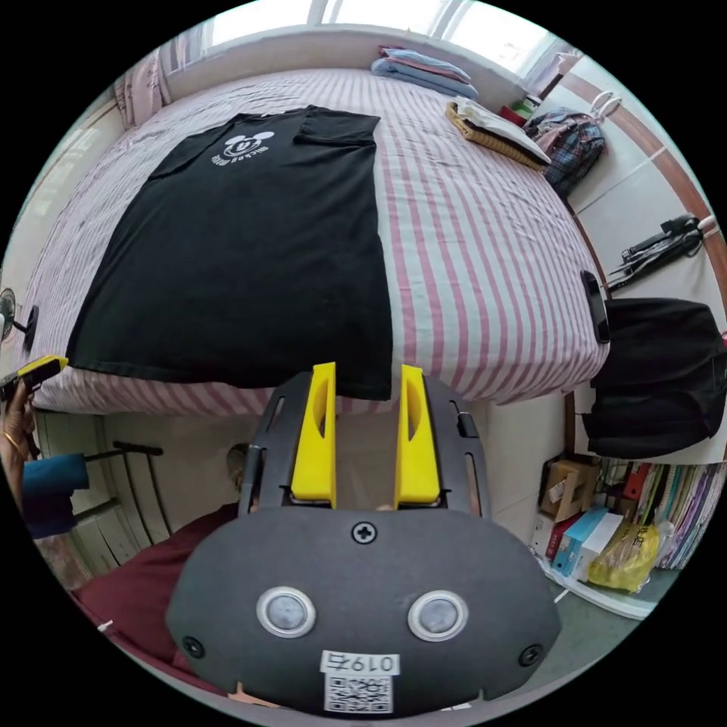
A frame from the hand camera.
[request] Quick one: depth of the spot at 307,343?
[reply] around 26.1 cm
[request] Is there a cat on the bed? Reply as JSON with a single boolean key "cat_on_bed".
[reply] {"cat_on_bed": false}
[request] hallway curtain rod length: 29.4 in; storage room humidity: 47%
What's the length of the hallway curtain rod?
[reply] The hallway curtain rod is 29.4 in long.
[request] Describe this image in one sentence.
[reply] A fisheye view over a gripper with yellow fingers shows a black t-shirt with a Mickey Mouse print laid flat on a bed with a pink-and-white striped sheet.
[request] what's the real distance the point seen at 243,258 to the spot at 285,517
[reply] around 34.0 cm
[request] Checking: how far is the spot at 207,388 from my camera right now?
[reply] around 27.0 cm
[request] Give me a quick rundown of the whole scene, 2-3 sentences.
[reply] A black t-shirt is spread out on a striped bed by a bright window, with small stacks of folded cloth near the far side. Dark items hang along the right side, above a shelf area with books, boxes and a yellow plastic bag. The gripper is at the bottom, and a hand at the left edge is next to another yellow-tipped device.
